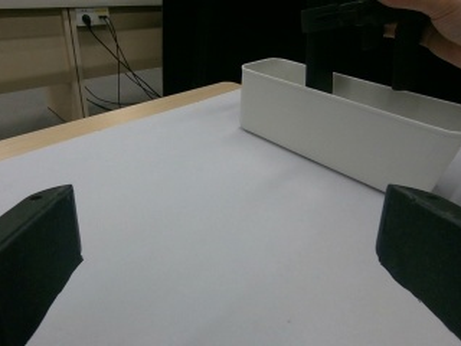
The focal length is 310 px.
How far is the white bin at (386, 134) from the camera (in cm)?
36.5
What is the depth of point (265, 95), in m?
0.424
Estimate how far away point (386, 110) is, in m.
0.403
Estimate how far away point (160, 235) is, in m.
0.294
